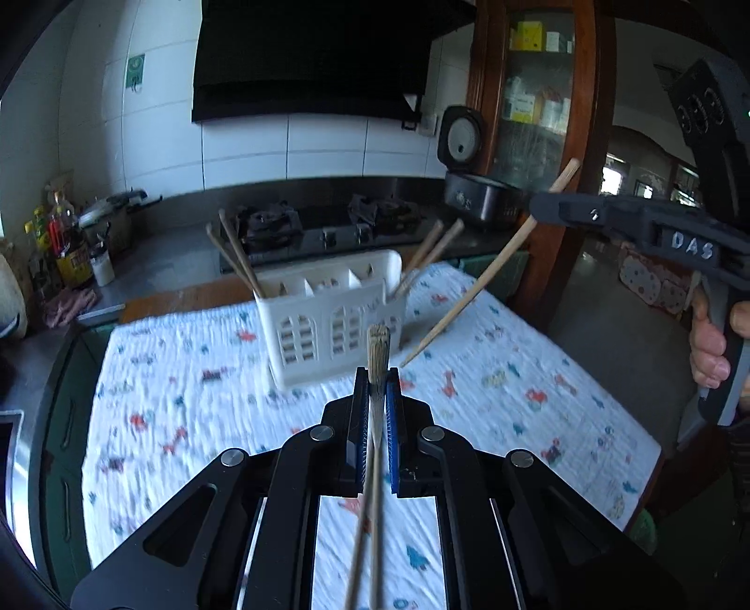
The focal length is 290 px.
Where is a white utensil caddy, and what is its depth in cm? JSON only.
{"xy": [318, 308], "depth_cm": 31.2}
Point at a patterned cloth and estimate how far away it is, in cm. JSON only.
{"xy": [186, 388], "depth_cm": 33.1}
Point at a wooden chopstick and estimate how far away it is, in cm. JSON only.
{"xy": [571, 168], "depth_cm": 11.9}
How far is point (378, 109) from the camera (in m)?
0.96
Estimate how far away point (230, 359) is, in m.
0.39
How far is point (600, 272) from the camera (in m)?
3.02
